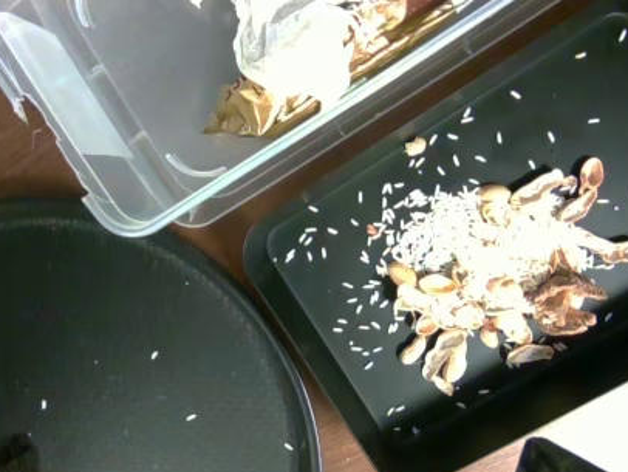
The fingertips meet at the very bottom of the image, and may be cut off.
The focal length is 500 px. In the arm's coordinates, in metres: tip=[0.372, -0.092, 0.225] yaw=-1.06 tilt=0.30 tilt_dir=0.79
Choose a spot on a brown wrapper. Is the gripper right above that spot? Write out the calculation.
Brown wrapper: pixel (252, 113)
Spot straight below the gripper: (306, 282)
Offset right in the image ≈ -0.030 m
Offset up in the image ≈ 0.099 m
Image right, in the arm's axes = (cos(yaw), sin(yaw)) = (cos(-1.06), sin(-1.06)) = (0.489, -0.872)
Image up, in the arm's axes = (-sin(yaw), cos(yaw)) = (0.872, 0.489)
Move = offset right · image right + offset up · image up = -0.030 · (0.489, -0.872) + 0.099 · (0.872, 0.489) = (0.072, 0.075) m
New position = tip + move = (0.372, -0.092) + (0.072, 0.075) = (0.444, -0.017) m
Distance to move = √(0.072² + 0.075²) = 0.104 m
Lined up (within 0.02 m)? 0.104 ≥ 0.02, so no
